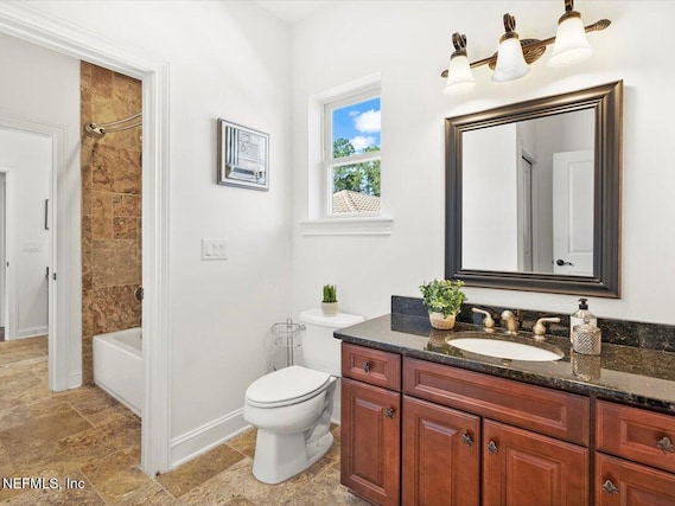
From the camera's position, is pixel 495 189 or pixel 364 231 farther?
pixel 364 231

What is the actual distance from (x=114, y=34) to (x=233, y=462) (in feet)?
7.41

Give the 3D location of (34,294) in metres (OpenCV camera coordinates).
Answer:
(-3.92, 0.54, 4.71)

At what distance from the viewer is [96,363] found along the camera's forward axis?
2.98m

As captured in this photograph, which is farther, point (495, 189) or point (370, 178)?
point (370, 178)

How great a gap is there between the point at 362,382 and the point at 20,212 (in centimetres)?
514

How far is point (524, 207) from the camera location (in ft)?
5.76

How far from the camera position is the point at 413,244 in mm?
2089

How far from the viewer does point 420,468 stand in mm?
1443

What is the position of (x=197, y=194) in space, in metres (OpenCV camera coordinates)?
(-0.79, -0.33, 2.06)

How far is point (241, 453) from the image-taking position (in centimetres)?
211

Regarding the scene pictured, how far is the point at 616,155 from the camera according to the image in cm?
151

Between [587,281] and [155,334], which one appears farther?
[155,334]

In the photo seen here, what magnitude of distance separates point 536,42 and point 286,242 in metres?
1.83

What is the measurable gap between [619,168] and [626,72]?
39cm

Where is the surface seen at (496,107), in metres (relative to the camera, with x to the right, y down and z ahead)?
(0.78, -0.71, 1.80)

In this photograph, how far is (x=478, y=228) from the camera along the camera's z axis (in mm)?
1874

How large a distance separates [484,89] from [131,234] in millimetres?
2993

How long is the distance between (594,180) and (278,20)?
7.34ft

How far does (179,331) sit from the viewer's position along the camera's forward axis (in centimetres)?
199

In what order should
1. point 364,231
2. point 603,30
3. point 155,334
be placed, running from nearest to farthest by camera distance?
point 603,30 < point 155,334 < point 364,231

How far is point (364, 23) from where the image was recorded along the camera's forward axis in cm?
226

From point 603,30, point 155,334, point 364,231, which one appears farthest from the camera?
point 364,231
